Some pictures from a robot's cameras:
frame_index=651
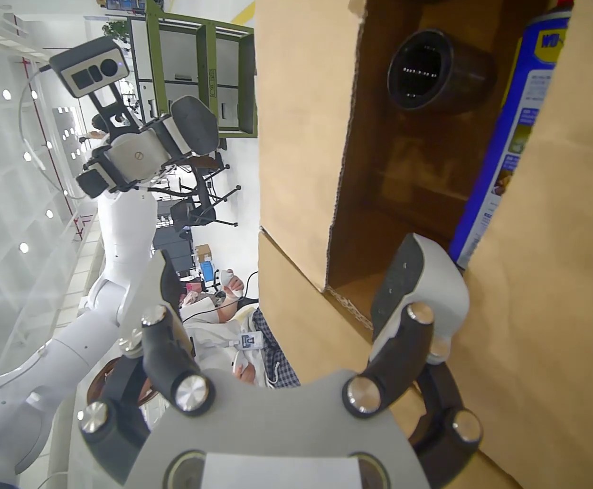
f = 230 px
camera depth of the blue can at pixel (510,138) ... 12.1cm
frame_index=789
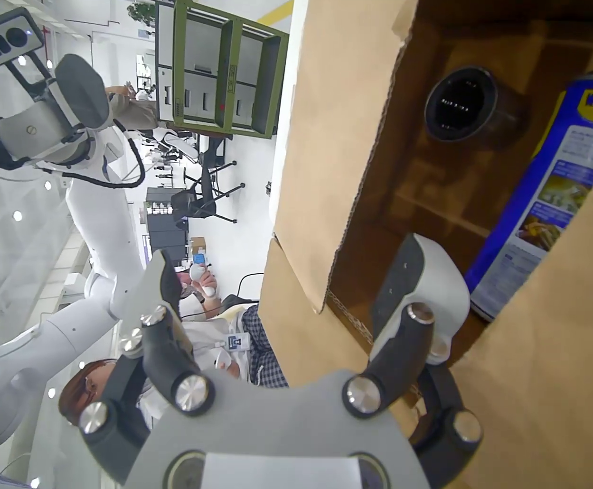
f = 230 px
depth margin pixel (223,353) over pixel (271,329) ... 60.1cm
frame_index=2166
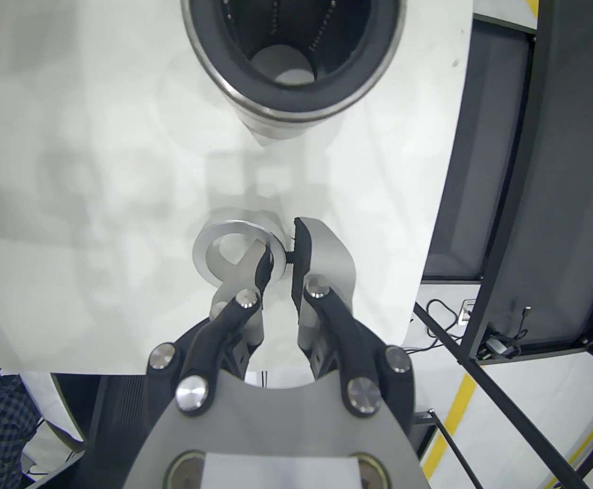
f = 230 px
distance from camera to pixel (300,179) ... 12.7cm
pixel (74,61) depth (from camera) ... 9.2cm
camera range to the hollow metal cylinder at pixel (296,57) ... 10.6cm
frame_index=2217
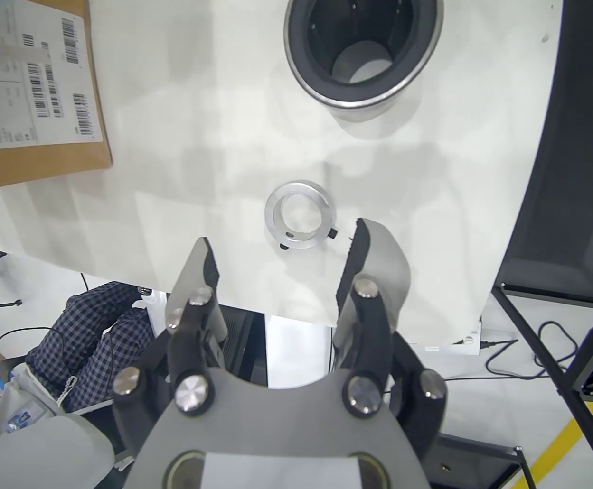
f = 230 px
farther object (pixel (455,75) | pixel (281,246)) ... pixel (281,246)
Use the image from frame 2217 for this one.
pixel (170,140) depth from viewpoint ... 17.9cm
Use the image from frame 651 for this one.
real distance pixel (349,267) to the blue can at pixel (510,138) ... 13.1cm
